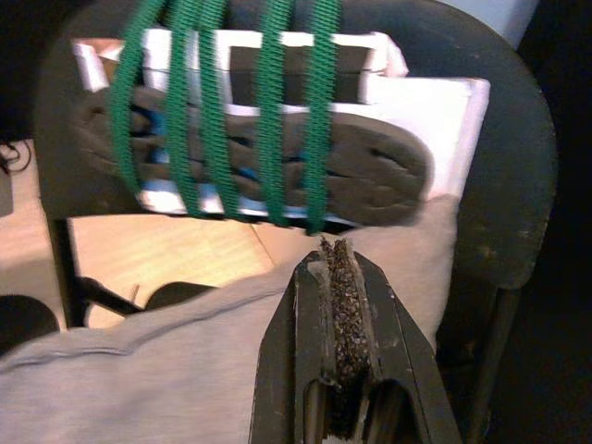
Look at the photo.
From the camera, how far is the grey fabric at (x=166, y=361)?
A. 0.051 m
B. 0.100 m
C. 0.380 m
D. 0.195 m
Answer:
D
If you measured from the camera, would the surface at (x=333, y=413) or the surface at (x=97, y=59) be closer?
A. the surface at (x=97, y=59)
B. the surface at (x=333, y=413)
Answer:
B
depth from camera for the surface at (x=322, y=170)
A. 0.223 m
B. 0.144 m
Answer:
A
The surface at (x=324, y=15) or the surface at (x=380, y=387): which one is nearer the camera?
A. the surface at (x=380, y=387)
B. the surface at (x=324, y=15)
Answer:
A
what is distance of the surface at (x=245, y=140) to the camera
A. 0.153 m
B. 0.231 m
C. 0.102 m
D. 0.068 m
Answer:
B
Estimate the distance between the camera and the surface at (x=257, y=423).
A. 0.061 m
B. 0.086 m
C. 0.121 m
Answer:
A
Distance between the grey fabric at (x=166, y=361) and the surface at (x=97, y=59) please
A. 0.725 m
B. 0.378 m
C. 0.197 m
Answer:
C
